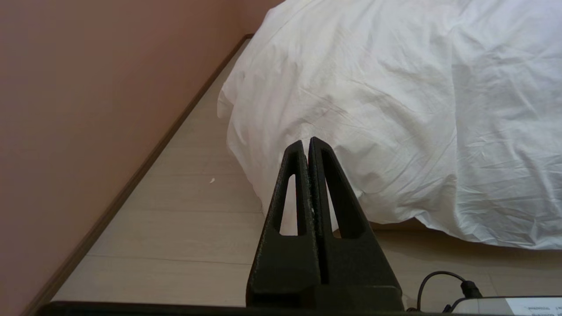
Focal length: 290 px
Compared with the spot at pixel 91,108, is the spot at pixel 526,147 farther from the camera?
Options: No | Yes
No
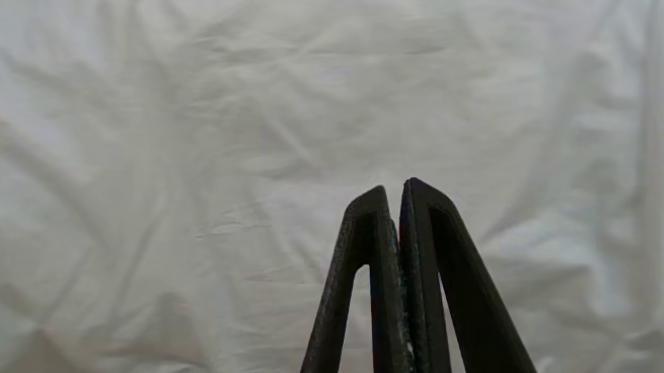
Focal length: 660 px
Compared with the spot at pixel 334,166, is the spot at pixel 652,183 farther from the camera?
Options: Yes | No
No
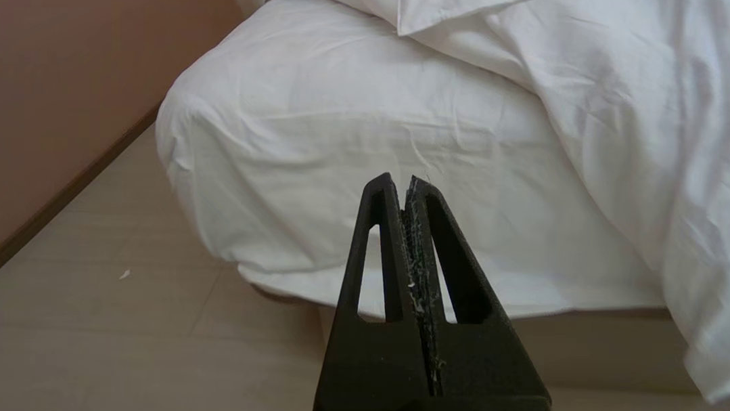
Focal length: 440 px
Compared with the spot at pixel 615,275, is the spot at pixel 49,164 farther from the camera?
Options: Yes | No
Yes
